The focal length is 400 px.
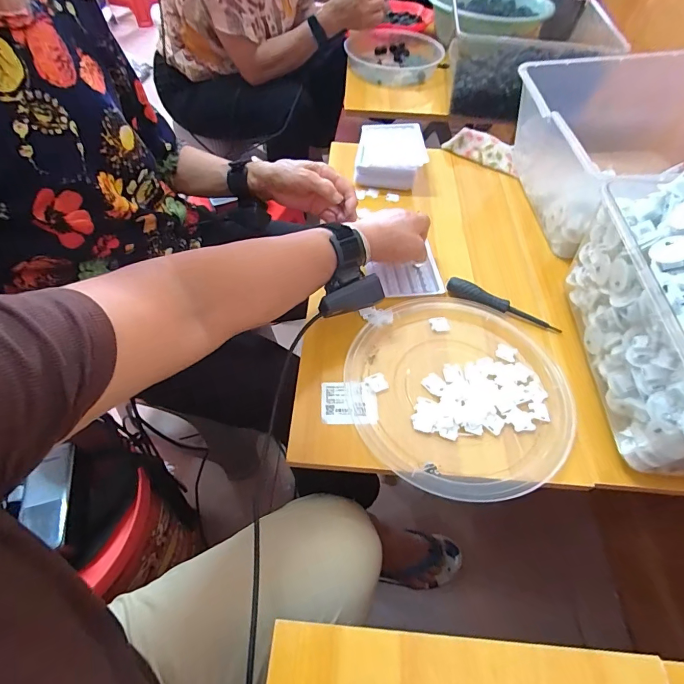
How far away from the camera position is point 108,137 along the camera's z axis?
437mm

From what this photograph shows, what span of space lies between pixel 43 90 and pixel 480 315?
1.653 ft

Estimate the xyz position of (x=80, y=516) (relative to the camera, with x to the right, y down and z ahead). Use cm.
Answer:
(-32.6, 21.9, 49.0)

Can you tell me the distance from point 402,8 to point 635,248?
3.626 ft

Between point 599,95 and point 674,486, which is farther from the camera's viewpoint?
point 599,95

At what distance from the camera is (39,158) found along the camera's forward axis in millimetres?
368

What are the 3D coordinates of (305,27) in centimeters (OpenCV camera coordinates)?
(-8.4, -71.6, 90.9)

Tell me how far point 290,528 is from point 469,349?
0.920 feet

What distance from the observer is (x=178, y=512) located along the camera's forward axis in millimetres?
628

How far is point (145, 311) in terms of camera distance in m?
0.27

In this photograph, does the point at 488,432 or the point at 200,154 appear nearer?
the point at 488,432

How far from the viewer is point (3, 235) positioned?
0.39 meters

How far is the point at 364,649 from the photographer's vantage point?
11.97 inches

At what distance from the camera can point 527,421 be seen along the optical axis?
41.3 centimetres

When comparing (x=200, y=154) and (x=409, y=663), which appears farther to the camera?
(x=200, y=154)

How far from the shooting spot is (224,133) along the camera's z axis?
1.16 metres

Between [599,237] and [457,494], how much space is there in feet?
1.06

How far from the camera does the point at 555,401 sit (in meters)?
0.43

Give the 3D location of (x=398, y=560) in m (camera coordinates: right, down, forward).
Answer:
(0.106, 0.414, 0.751)

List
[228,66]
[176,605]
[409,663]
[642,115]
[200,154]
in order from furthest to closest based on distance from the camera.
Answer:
1. [228,66]
2. [642,115]
3. [200,154]
4. [176,605]
5. [409,663]

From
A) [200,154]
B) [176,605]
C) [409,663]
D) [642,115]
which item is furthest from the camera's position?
[642,115]

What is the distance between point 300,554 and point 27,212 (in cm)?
43.0

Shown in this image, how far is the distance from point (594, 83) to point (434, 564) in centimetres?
86.3
